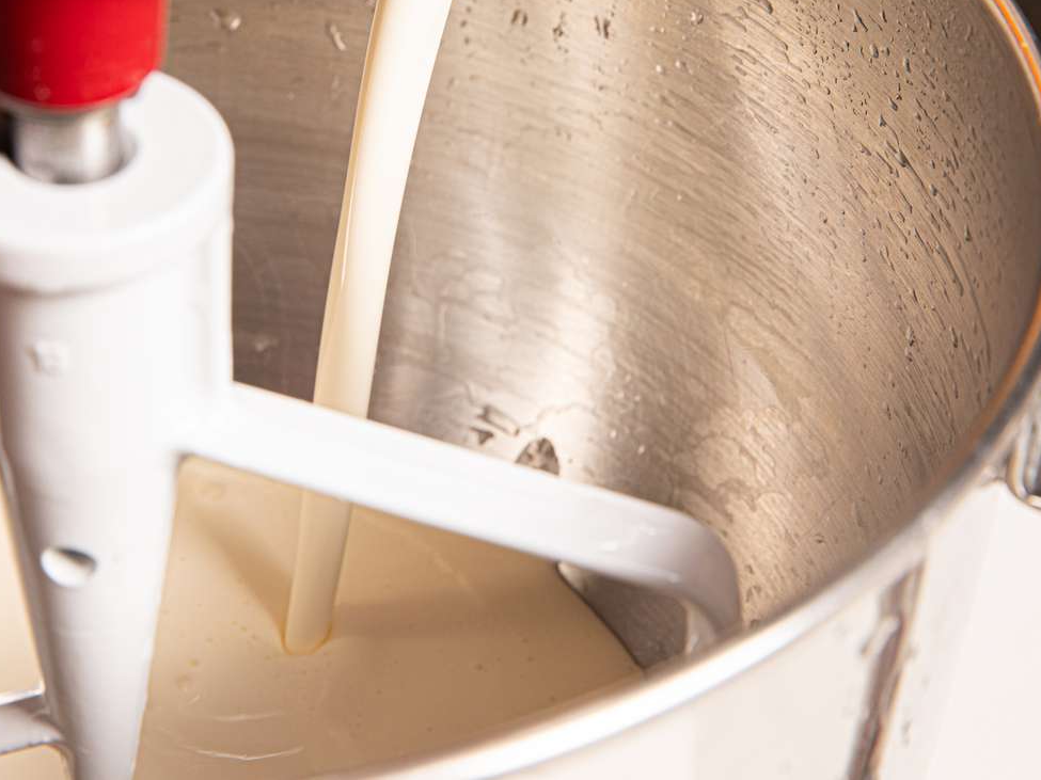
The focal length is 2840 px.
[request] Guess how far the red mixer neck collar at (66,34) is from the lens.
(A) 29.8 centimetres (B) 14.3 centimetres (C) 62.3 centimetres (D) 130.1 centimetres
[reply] (A)
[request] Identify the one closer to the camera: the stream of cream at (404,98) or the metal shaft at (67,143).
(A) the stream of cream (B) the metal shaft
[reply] (B)
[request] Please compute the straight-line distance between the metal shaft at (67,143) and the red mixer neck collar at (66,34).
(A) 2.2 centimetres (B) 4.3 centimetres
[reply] (A)
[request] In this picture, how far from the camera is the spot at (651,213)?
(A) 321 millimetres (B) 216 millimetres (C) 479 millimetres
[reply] (C)
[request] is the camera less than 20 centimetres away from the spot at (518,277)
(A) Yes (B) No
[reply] (B)
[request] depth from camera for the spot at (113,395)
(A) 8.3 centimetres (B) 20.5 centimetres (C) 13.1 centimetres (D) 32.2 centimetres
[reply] (D)
